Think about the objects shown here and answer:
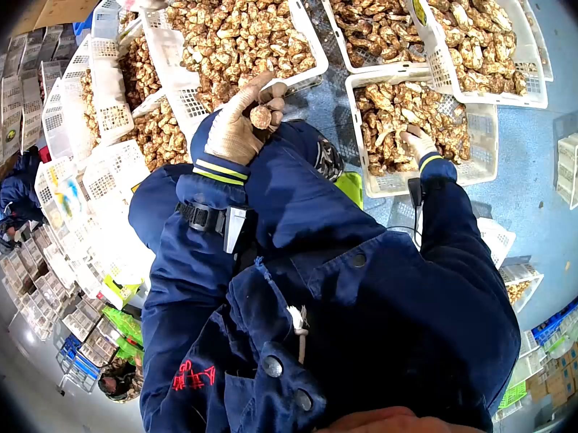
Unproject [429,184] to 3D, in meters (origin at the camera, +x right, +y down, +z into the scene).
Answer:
(0.316, -0.072, 0.421)

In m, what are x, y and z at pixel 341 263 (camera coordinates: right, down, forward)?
(0.052, 0.048, 0.214)

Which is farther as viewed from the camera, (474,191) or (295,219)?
(474,191)

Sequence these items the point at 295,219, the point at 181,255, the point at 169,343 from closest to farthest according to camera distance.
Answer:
the point at 169,343, the point at 181,255, the point at 295,219

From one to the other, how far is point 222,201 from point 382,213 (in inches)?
27.44

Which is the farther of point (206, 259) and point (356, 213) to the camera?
point (356, 213)

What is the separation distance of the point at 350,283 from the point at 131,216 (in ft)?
1.444

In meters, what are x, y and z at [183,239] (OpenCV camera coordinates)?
(-0.144, 0.031, 0.276)

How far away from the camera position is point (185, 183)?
269 mm

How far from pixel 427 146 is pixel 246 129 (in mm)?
444

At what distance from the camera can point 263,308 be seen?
20.1 centimetres

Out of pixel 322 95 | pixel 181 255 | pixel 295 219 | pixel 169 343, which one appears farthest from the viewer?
pixel 322 95

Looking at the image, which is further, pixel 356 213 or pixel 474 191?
pixel 474 191

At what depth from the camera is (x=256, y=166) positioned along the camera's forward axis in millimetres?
337

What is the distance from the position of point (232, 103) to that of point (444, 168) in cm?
43.4

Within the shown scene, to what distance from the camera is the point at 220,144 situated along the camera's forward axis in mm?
269

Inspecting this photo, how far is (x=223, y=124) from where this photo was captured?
0.260 m

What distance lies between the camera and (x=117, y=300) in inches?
52.93

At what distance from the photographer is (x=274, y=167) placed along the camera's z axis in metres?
0.344

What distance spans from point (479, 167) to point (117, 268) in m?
1.833

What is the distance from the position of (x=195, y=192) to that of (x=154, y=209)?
0.155m

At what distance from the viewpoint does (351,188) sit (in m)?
0.660

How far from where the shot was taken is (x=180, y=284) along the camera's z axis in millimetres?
266
